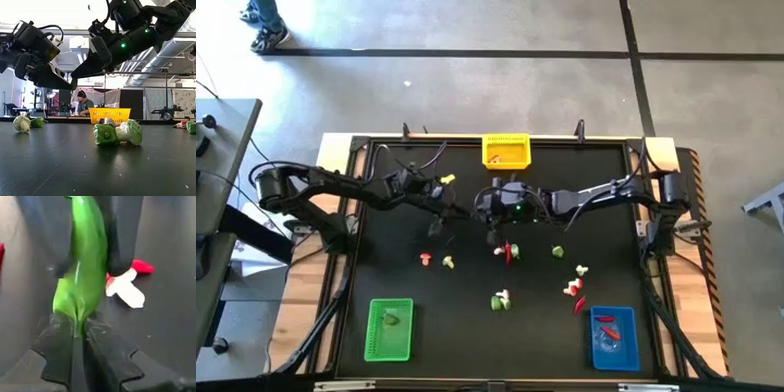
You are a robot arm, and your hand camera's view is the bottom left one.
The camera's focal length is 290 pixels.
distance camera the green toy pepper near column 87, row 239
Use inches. 3.8 inches
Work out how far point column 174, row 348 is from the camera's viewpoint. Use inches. 8.4 inches
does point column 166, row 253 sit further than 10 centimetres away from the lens Yes
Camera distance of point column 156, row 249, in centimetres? 28.9 centimetres
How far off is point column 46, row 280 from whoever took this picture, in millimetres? 246 millimetres
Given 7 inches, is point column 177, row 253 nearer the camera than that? No
